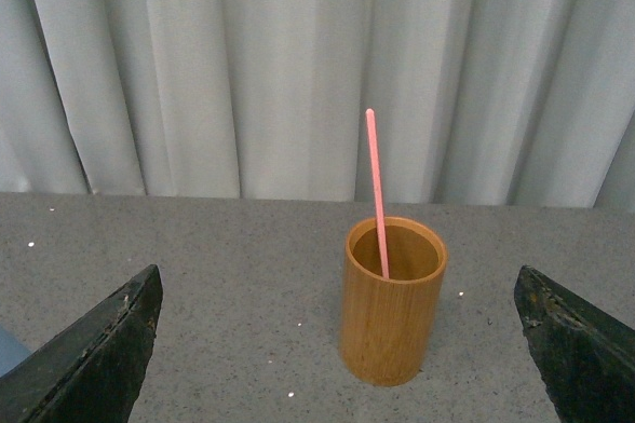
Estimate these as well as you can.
1. Tell me whether the jaws would still fall short of the salmon-pink chopstick once pushed 50 cm along their axis.
No.
2. By how much, and which way, is the salmon-pink chopstick off to the side of the gripper?
Right 5.4 cm.
